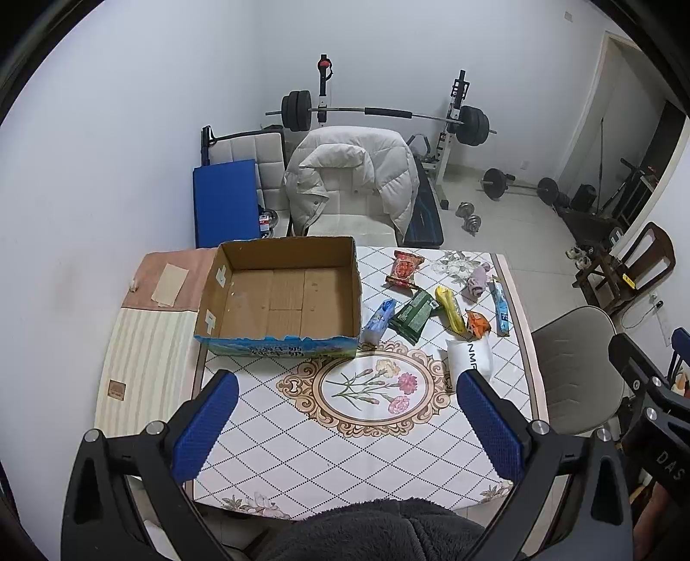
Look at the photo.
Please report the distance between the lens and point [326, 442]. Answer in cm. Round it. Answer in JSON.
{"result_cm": 46}
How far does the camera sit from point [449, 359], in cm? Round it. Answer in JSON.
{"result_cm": 54}
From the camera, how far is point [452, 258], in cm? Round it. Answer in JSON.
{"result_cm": 73}
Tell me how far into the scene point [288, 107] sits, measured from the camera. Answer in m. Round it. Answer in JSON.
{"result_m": 1.42}
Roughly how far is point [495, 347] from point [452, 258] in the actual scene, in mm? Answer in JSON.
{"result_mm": 289}
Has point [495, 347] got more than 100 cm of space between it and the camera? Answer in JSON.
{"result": false}
